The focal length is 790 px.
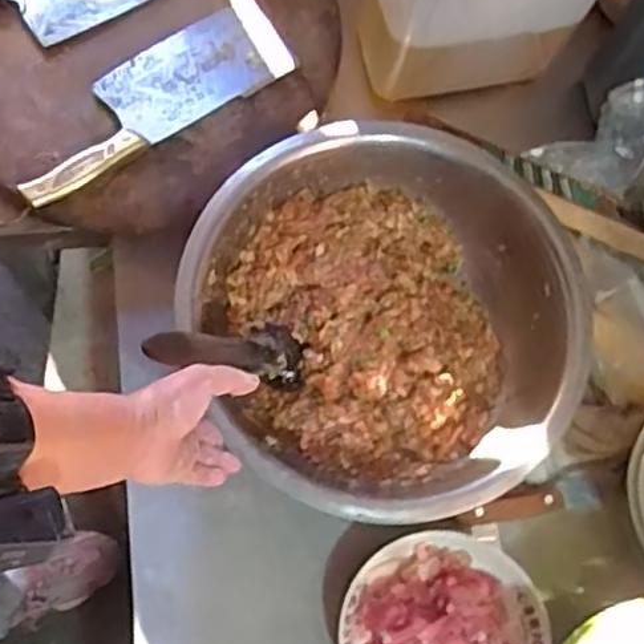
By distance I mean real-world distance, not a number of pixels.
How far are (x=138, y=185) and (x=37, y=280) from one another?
14.27 inches

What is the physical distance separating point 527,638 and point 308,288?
0.36 metres

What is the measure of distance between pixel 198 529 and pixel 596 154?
54.1 cm

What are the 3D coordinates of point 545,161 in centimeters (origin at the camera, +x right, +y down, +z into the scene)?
(22.7, -16.5, 85.1)

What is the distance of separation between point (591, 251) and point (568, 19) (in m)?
0.21

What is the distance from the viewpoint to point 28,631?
1.07 meters

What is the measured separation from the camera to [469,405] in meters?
0.74

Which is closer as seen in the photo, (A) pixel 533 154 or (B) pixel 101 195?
(B) pixel 101 195

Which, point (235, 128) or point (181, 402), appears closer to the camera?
point (181, 402)

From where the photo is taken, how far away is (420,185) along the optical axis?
782 millimetres

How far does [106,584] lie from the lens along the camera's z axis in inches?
43.76

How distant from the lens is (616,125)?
2.667 ft

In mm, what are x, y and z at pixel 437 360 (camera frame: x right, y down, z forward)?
(103, 36, 736)

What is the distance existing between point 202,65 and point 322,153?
158 mm

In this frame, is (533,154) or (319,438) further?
(533,154)

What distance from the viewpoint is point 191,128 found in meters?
0.75

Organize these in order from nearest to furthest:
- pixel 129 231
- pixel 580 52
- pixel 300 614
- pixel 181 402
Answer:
pixel 181 402, pixel 300 614, pixel 129 231, pixel 580 52

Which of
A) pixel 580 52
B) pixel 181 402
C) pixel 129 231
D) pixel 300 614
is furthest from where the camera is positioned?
pixel 580 52

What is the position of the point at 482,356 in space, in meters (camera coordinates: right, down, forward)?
(0.149, 0.033, 0.763)

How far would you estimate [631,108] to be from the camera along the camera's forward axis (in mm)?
765

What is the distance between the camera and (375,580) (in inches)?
27.01

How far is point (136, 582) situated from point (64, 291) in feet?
1.50

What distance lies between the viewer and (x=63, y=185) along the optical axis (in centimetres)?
69.4
